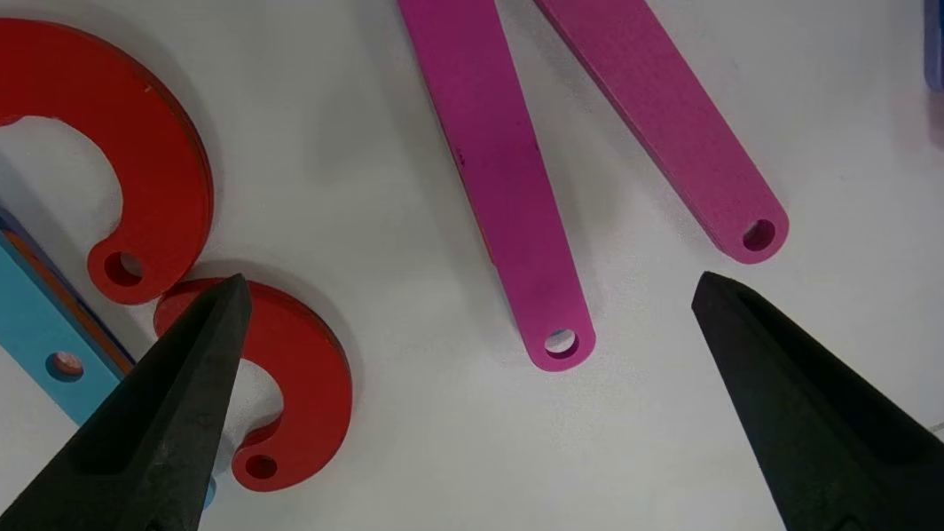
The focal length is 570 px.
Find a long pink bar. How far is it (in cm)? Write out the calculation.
Position in the image: (611, 32)
Edges: (639, 139), (704, 90)
Apparent span = sqrt((704 - 639)^2 + (139 - 90)^2) = 81 px
Actual span: about 1.9 cm
Distance = focal length * actual span / apparent span = 570 * 1.9 / 81 = 13.4 cm
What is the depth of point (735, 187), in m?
0.151
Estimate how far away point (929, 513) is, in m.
0.067
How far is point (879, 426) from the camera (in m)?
0.081
